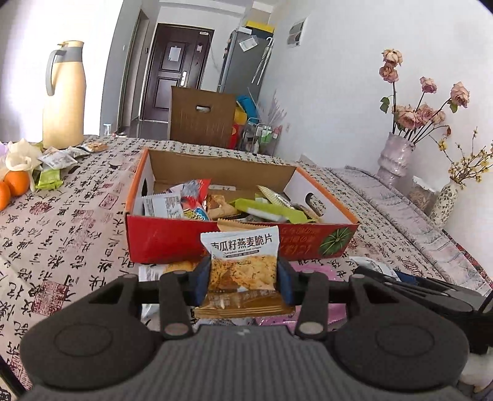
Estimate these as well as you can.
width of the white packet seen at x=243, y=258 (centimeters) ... 3.8
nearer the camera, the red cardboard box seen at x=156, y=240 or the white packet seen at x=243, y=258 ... white packet
